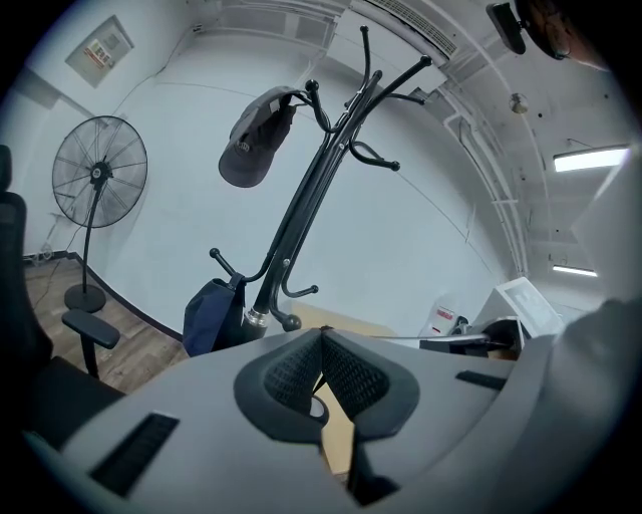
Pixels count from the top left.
closer to camera: the low hook at (224, 264) or the umbrella at (212, 314)?
Answer:
Closer: the umbrella
Which one is more in the foreground, the cap at (256, 136) or the coat rack at (302, 206)?
Answer:
The closer one is the coat rack.
What's the depth to pixel (385, 154)?
Answer:
Its depth is about 51 inches.
What's the depth of pixel (422, 268) in this frame?
Answer:
Around 60 inches.
Is pixel (372, 189) out past 30 inches from the camera?
Answer:
Yep
Need to know how much deeper pixel (458, 238) is than pixel (258, 193).
Answer:
Estimated 25 inches.
how far apart the low hook at (224, 264) and the cap at (256, 136)
Answer:
I'd say 13 inches.
